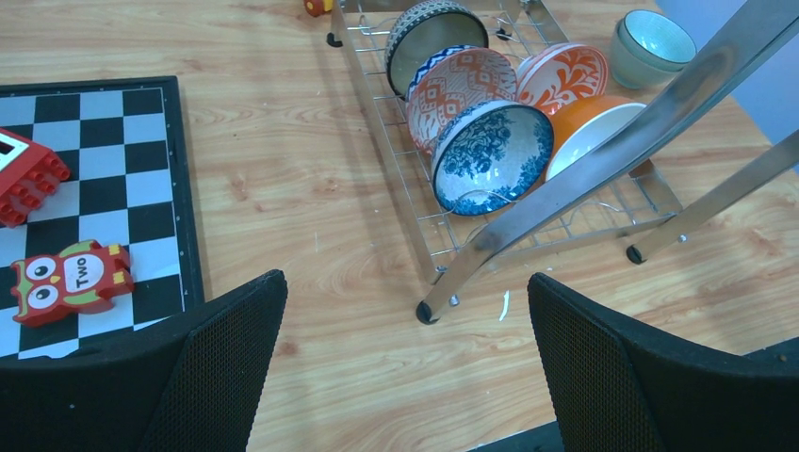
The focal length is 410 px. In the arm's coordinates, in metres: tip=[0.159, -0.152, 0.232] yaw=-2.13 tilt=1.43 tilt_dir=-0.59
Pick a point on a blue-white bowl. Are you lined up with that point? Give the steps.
Blue-white bowl: pixel (495, 155)
Going straight down, the gripper lands at: (349, 389)
Error right in the picture ≈ 0.121 m
Error up in the picture ≈ 0.218 m
Picture right, in the arm's axes = (cos(yaw), sin(yaw)) = (cos(-2.13), sin(-2.13)) = (-0.531, -0.848)
Picture up, in the arm's axes = (-sin(yaw), cos(yaw)) = (0.848, -0.531)
Move = error right * picture right + error up * picture up = 0.121 * (-0.531, -0.848) + 0.218 * (0.848, -0.531) = (0.121, -0.218) m
New position = tip + move = (0.159, -0.152) + (0.121, -0.218) = (0.280, -0.370) m
Length of the move = sqrt(0.121^2 + (-0.218)^2) = 0.249 m
Lined up (within 0.02 m)? 0.249 >= 0.02, so no
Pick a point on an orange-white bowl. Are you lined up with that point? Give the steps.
Orange-white bowl: pixel (589, 132)
Going straight down, the gripper lands at: (349, 389)
Error right in the picture ≈ 0.183 m
Error up in the picture ≈ 0.204 m
Picture right, in the arm's axes = (cos(yaw), sin(yaw)) = (cos(-2.13), sin(-2.13)) = (-0.531, -0.848)
Picture up, in the arm's axes = (-sin(yaw), cos(yaw)) = (0.848, -0.531)
Move = error right * picture right + error up * picture up = 0.183 * (-0.531, -0.848) + 0.204 * (0.848, -0.531) = (0.076, -0.264) m
New position = tip + move = (0.159, -0.152) + (0.076, -0.264) = (0.235, -0.416) m
Length of the move = sqrt(0.076^2 + (-0.264)^2) = 0.275 m
Lined up (within 0.02 m)? 0.275 >= 0.02, so no
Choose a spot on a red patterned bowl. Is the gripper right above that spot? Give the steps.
Red patterned bowl: pixel (462, 89)
Going straight down, the gripper lands at: (349, 389)
Error right in the picture ≈ 0.075 m
Error up in the picture ≈ 0.259 m
Picture right, in the arm's axes = (cos(yaw), sin(yaw)) = (cos(-2.13), sin(-2.13)) = (-0.531, -0.848)
Picture up, in the arm's axes = (-sin(yaw), cos(yaw)) = (0.848, -0.531)
Move = error right * picture right + error up * picture up = 0.075 * (-0.531, -0.848) + 0.259 * (0.848, -0.531) = (0.180, -0.201) m
New position = tip + move = (0.159, -0.152) + (0.180, -0.201) = (0.339, -0.353) m
Length of the move = sqrt(0.180^2 + (-0.201)^2) = 0.270 m
Lined up (within 0.02 m)? 0.270 >= 0.02, so no
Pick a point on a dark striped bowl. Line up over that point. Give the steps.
Dark striped bowl: pixel (433, 33)
Going straight down, the gripper lands at: (349, 389)
Error right in the picture ≈ 0.043 m
Error up in the picture ≈ 0.315 m
Picture right, in the arm's axes = (cos(yaw), sin(yaw)) = (cos(-2.13), sin(-2.13)) = (-0.531, -0.848)
Picture up, in the arm's axes = (-sin(yaw), cos(yaw)) = (0.848, -0.531)
Move = error right * picture right + error up * picture up = 0.043 * (-0.531, -0.848) + 0.315 * (0.848, -0.531) = (0.244, -0.204) m
New position = tip + move = (0.159, -0.152) + (0.244, -0.204) = (0.403, -0.356) m
Length of the move = sqrt(0.244^2 + (-0.204)^2) = 0.318 m
Lined up already (within 0.02 m)? 0.318 >= 0.02, so no
